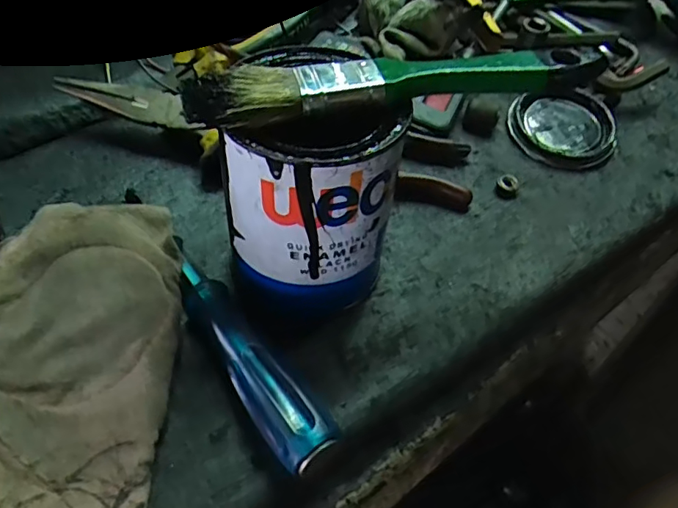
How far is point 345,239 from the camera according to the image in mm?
245

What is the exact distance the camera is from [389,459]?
0.877 feet

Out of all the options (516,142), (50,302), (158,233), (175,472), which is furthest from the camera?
(516,142)

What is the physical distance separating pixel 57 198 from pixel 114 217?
6.8cm

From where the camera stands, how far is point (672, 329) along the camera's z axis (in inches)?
60.15

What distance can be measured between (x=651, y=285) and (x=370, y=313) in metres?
0.48

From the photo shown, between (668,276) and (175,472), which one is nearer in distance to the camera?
(175,472)

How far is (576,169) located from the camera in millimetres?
381

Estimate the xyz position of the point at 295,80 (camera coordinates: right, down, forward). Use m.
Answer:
(-0.017, -0.069, 0.220)

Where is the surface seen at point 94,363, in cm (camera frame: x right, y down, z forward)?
(-10.8, 4.9, 24.4)

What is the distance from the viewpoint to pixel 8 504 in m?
0.22

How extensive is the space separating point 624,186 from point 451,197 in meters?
0.12

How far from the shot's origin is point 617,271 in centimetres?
35.5

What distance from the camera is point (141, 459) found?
222 millimetres

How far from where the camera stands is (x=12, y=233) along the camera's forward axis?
0.986 feet

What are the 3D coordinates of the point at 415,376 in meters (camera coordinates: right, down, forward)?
(0.037, 0.059, 0.265)

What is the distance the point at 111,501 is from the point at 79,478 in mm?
18

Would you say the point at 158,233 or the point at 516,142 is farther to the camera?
the point at 516,142

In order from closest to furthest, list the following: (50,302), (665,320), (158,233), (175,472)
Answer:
1. (175,472)
2. (50,302)
3. (158,233)
4. (665,320)

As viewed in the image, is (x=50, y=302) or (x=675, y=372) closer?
(x=50, y=302)

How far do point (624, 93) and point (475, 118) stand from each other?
141mm

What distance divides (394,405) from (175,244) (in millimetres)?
135

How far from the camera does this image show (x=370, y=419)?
0.26 metres
